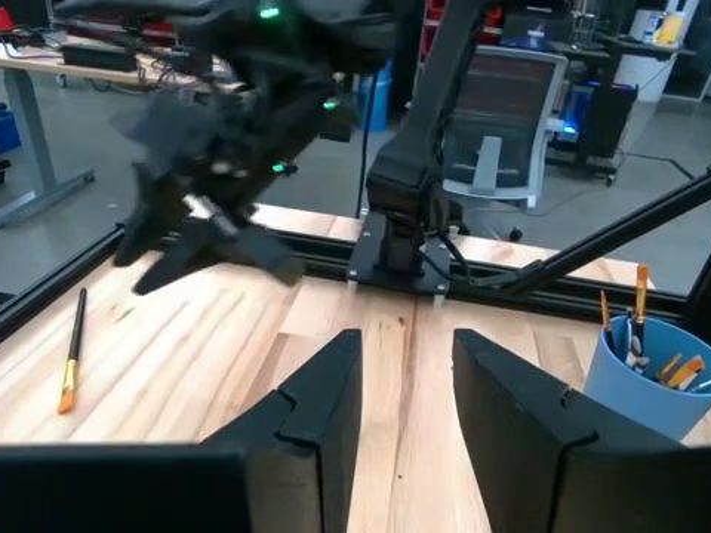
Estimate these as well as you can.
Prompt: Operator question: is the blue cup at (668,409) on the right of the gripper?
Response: Yes

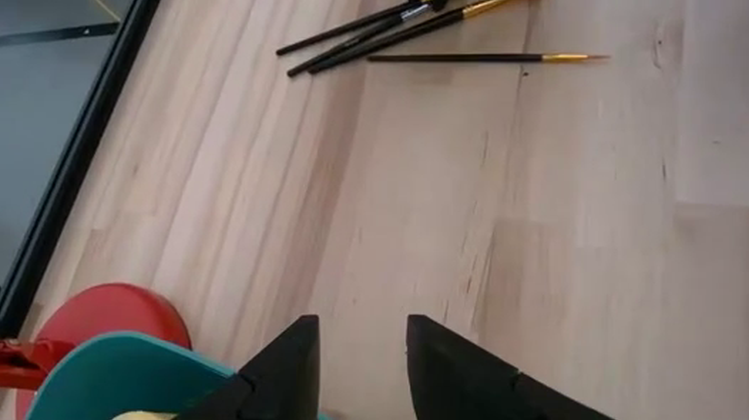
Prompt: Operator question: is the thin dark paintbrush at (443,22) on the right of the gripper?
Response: Yes

